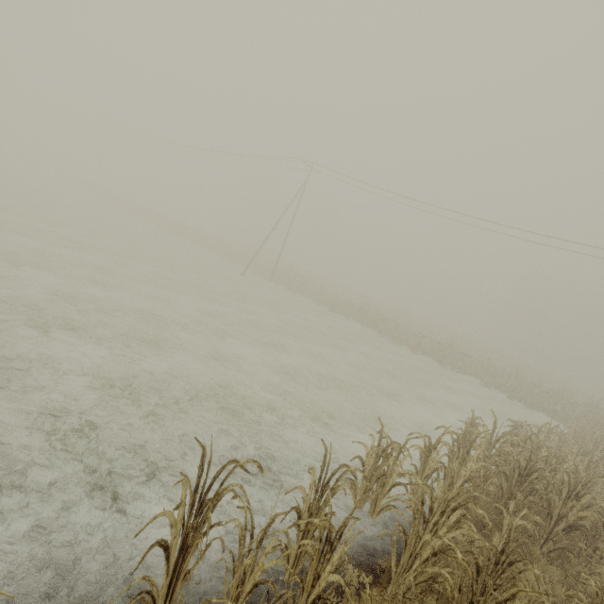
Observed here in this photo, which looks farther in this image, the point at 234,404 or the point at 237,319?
the point at 237,319

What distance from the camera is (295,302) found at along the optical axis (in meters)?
29.2

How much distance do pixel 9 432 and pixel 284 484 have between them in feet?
14.5

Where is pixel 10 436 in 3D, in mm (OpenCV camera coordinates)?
(-4338, 2004, 4500)

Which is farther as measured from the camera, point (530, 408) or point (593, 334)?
point (593, 334)

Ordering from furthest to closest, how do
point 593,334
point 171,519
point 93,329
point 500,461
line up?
point 593,334 > point 93,329 > point 500,461 > point 171,519

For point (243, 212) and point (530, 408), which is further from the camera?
point (243, 212)

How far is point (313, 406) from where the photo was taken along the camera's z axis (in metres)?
9.54

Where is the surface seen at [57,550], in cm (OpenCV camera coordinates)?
(-269, 274, 332)

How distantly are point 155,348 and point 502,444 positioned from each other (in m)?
9.52

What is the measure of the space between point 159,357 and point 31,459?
4.39 m

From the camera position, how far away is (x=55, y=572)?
10.2 ft

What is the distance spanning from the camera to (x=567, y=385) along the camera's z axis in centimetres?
3475

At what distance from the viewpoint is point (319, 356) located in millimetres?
15461

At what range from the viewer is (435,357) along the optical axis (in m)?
24.2

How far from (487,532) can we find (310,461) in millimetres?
3483

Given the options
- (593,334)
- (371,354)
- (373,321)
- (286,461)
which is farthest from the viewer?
(593,334)

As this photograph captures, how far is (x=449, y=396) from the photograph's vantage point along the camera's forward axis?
699 inches

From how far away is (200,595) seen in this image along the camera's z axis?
3336mm
